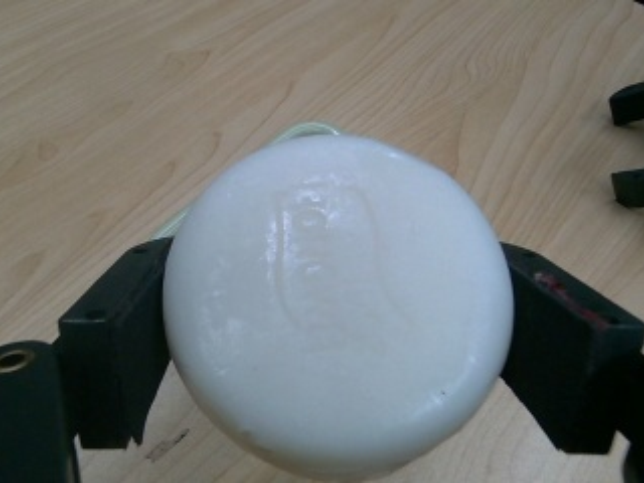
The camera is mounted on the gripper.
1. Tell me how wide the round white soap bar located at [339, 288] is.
6.1 centimeters.
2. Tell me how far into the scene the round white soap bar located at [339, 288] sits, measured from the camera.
7.3 centimeters.
